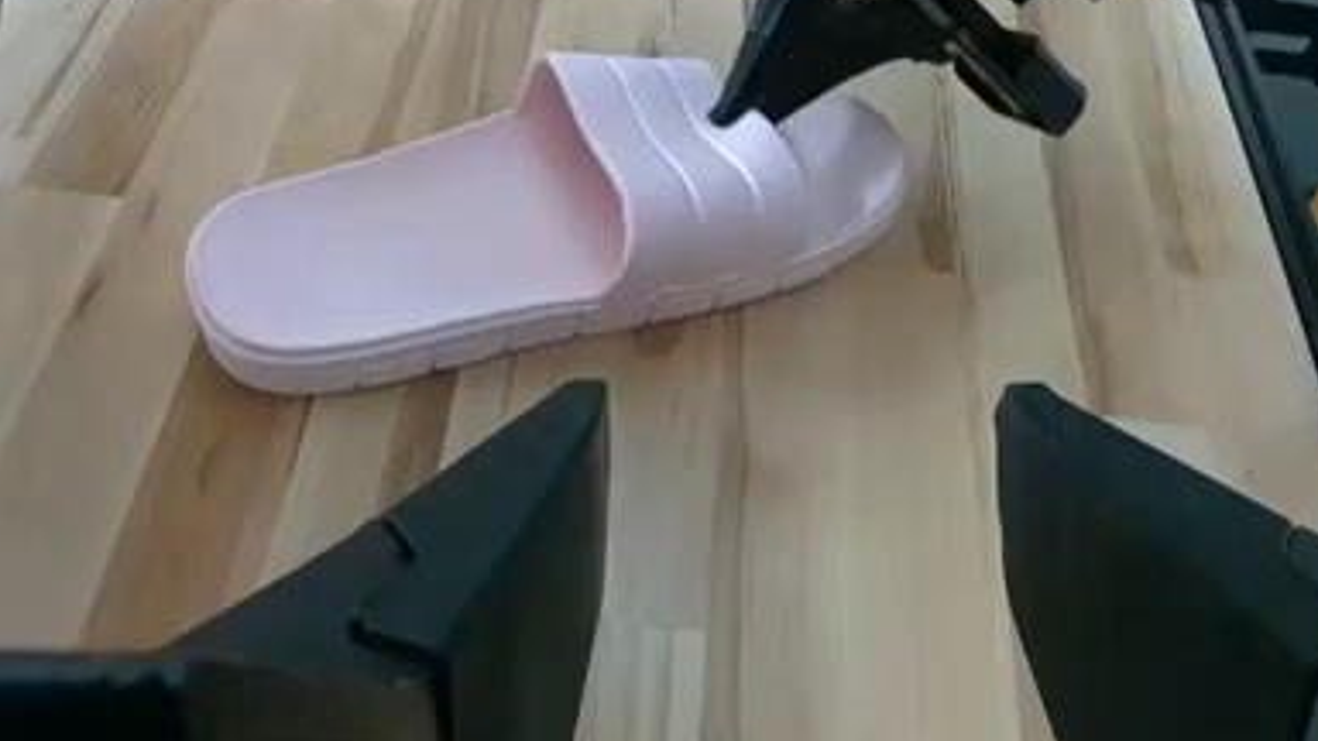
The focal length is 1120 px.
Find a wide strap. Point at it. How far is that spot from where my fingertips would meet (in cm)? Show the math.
Where the fingertips would meet: at (821, 440), depth ≈ 11.0 cm
Wide strap: at (715, 186), depth ≈ 36.6 cm
Ahead = object depth - fingertip depth = 36.6 - 11.0 = 25.6 cm
Right of the fingertips ≈ -1.1 cm
Down from the fingertips ≈ -3.8 cm
Straight-line distance = √(ahead² + right² + down²) = √(25.6² + (-1.1)² + (-3.8)²) = 25.9 cm
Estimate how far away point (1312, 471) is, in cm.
40.0
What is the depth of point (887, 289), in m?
0.426
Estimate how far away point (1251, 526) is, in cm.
7.3
